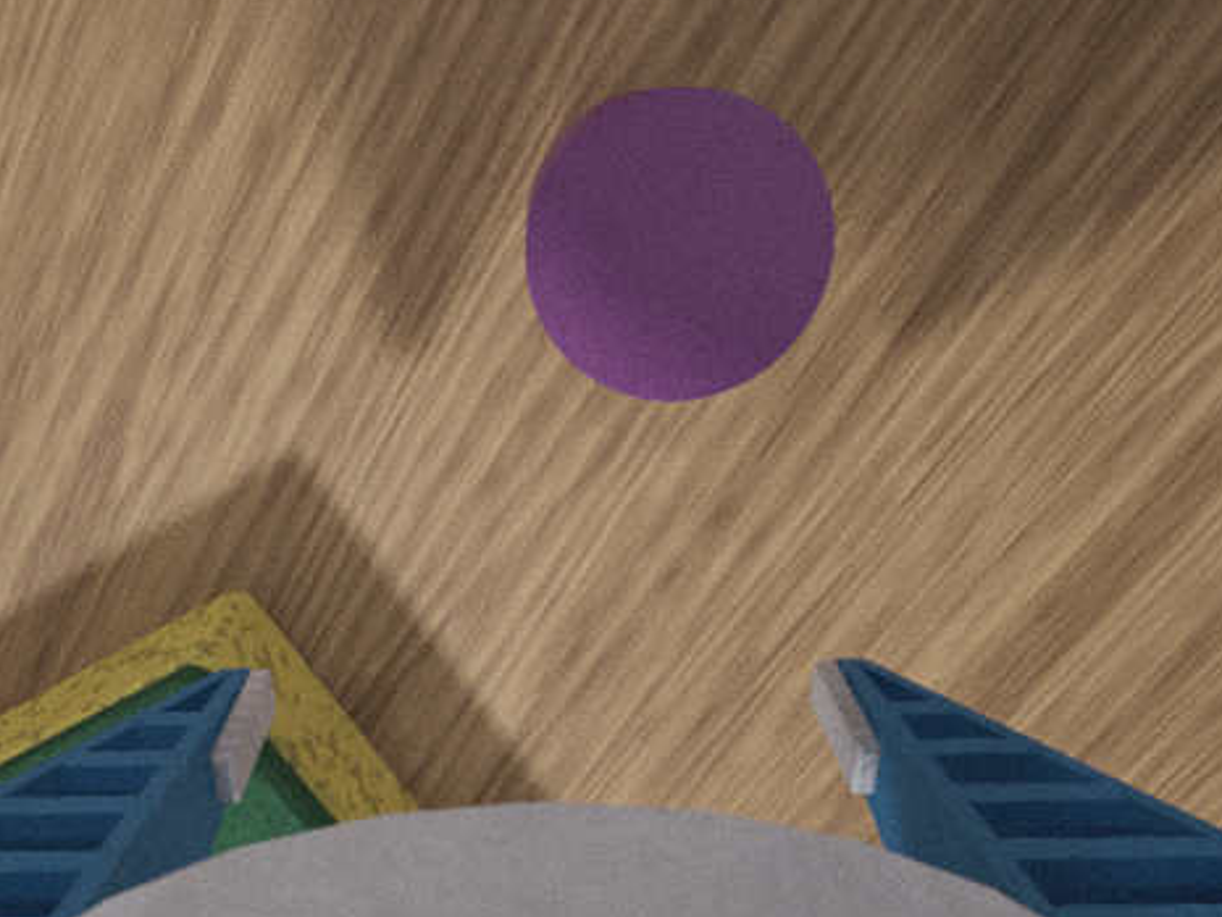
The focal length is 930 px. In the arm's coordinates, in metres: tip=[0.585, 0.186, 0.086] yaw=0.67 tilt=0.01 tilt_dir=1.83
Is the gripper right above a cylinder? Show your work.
Cylinder: at (676, 243)
Where the gripper would land: (538, 536)
Gap right in the picture: about 0.016 m
Gap up in the picture: about 0.046 m
Picture right, in the arm's axes = (cos(yaw), sin(yaw)) = (cos(0.67), sin(0.67)) = (0.784, 0.621)
Picture up, in the arm's axes = (-sin(yaw), cos(yaw)) = (-0.621, 0.784)
Move = gap right * picture right + gap up * picture up = 0.016 * (0.784, 0.621) + 0.046 * (-0.621, 0.784) = (-0.016, 0.046) m
Target = tip + move = (0.585, 0.186) + (-0.016, 0.046) = (0.569, 0.232) m
Distance to move = sqrt((-0.016)^2 + 0.046^2) = 0.049 m
Lined up (within 0.02 m)? 0.049 >= 0.02, so no
